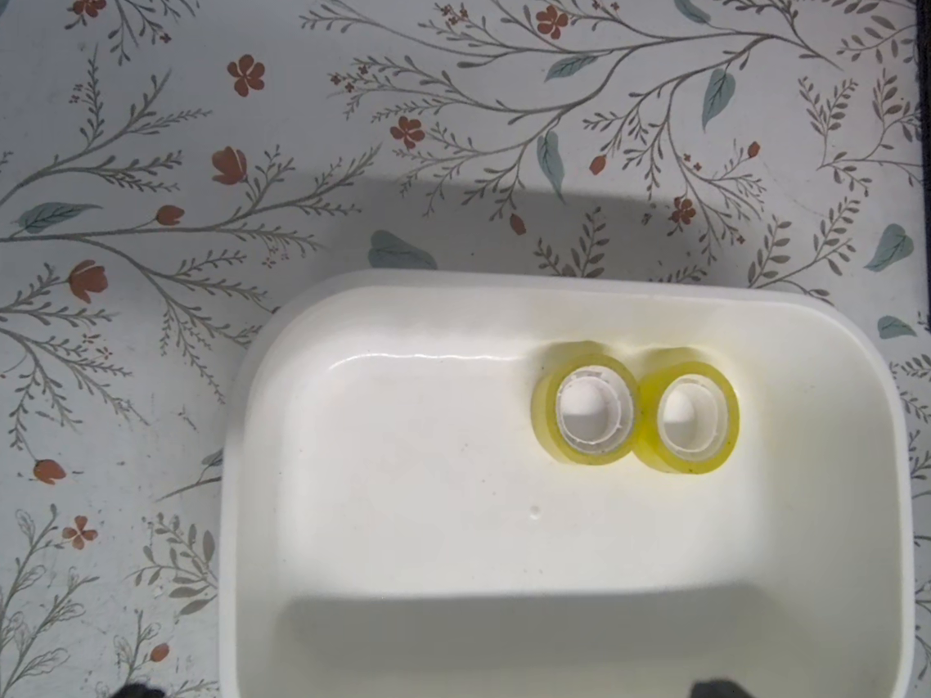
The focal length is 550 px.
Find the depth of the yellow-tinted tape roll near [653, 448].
Roughly 24.3 cm from the viewpoint.
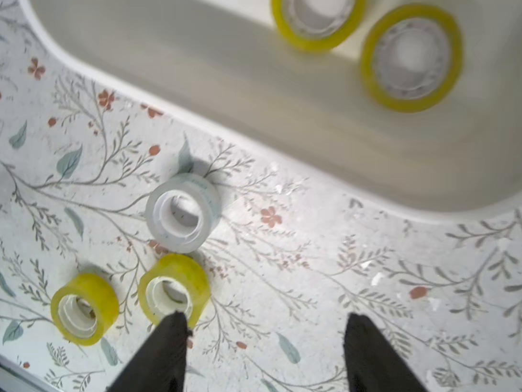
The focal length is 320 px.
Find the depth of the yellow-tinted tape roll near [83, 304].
Roughly 25.0 cm from the viewpoint.
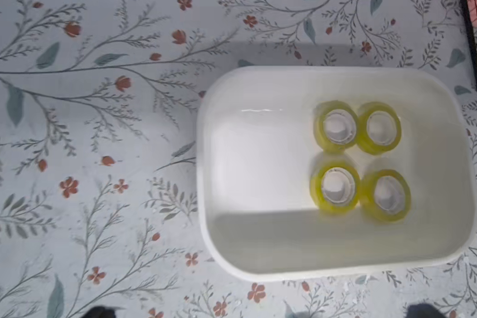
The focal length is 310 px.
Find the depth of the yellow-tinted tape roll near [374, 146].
Roughly 31.9 cm from the viewpoint.
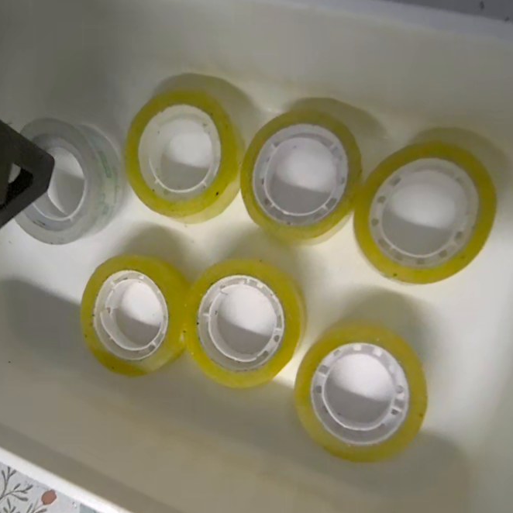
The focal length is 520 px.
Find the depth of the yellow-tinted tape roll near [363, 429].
Roughly 20.3 cm from the viewpoint.
